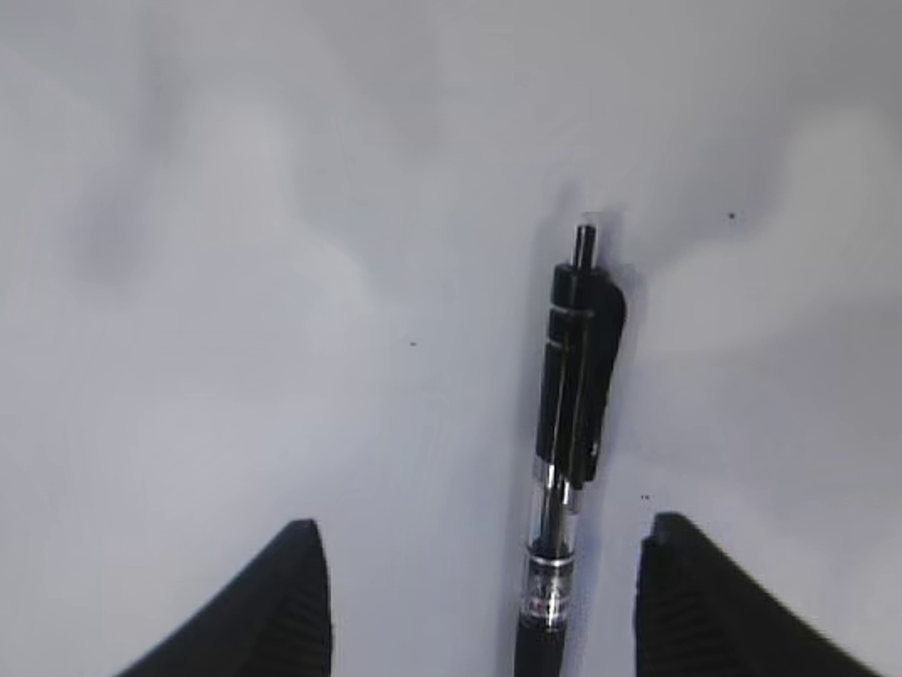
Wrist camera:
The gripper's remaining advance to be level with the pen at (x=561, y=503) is 0.057 meters.
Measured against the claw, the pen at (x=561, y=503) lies right.
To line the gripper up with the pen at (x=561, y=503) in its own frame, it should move 0.020 meters to the right and 0.032 meters down.
